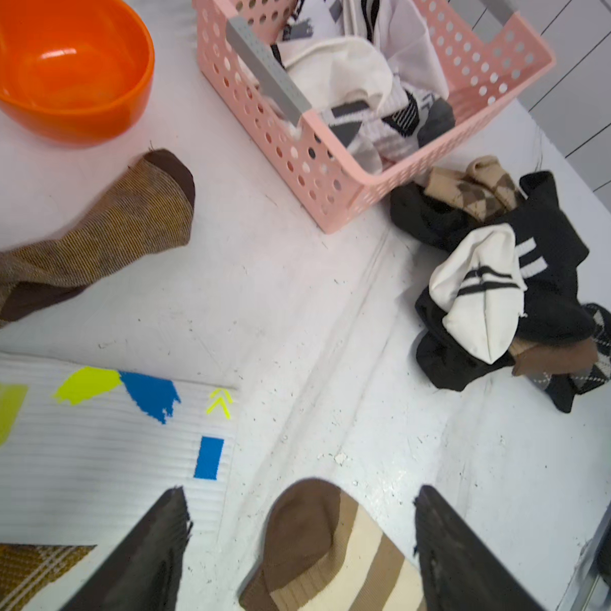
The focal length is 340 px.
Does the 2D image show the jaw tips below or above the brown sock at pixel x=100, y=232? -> Below
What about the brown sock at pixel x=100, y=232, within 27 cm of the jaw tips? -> Yes
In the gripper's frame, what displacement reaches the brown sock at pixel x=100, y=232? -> Left: 11.8 cm, up: 3.1 cm and forward: 14.8 cm
